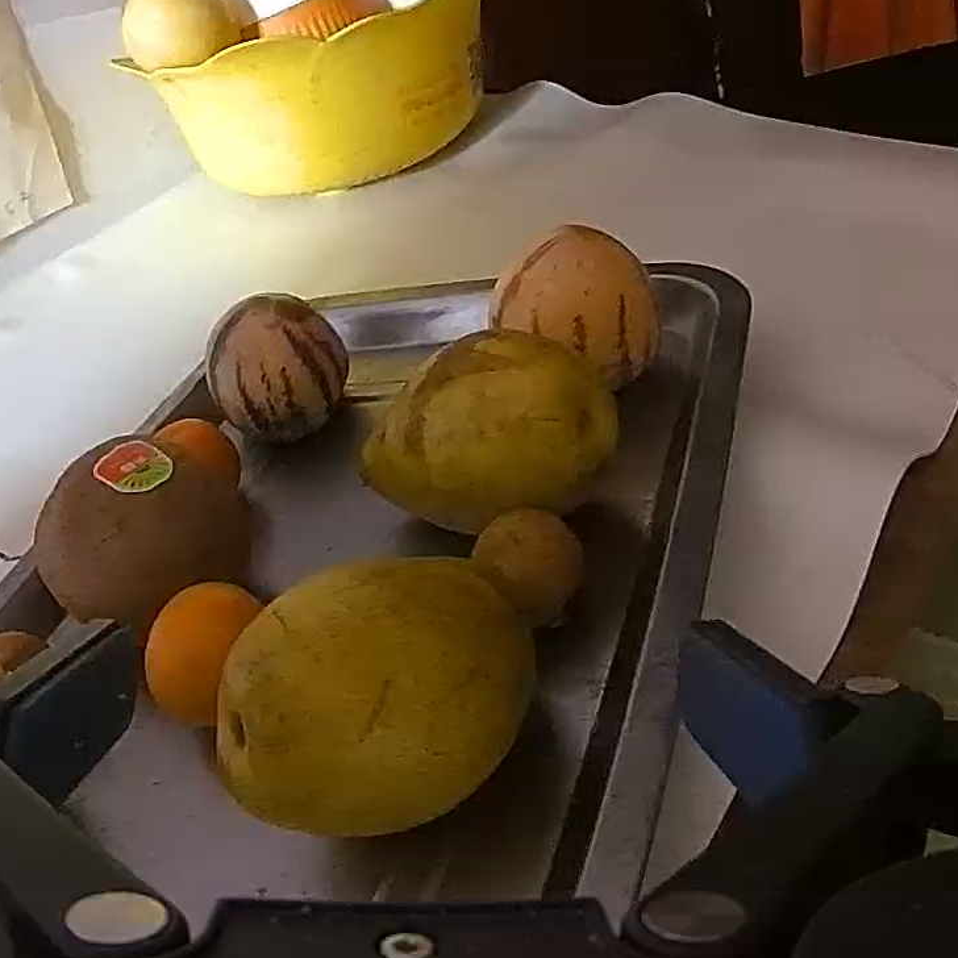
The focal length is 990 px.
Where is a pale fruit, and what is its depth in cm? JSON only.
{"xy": [378, 694], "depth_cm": 16.4}
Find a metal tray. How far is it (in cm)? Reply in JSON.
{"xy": [561, 817], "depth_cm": 18.0}
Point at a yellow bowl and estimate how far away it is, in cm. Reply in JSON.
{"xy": [282, 117], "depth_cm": 46.5}
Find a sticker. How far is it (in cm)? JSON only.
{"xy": [136, 467], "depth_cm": 24.9}
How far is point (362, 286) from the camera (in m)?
0.423
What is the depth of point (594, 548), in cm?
24.2
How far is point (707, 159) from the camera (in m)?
0.447
